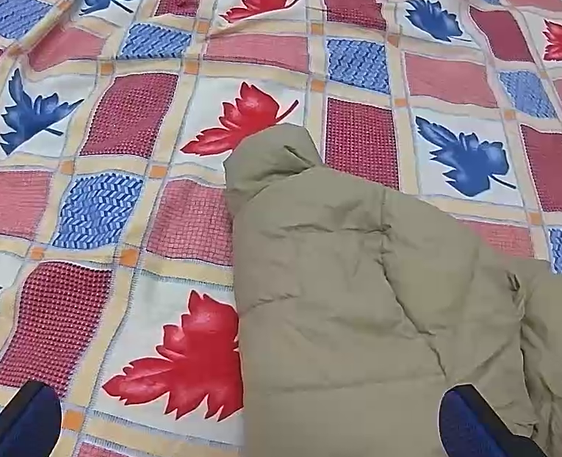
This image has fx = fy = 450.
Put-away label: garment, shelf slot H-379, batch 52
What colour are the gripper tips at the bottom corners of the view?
They are dark navy blue.

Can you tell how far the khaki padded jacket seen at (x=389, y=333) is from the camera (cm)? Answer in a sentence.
The camera sees the khaki padded jacket seen at (x=389, y=333) at a depth of 31.6 cm.

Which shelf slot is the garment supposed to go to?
Slot H-379

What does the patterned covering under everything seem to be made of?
It looks like printed woven fabric.

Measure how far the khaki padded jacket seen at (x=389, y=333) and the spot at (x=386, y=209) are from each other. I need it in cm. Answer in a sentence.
Going straight from the khaki padded jacket seen at (x=389, y=333) to the spot at (x=386, y=209) covers 10.0 cm.

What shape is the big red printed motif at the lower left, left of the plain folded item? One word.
Leaf

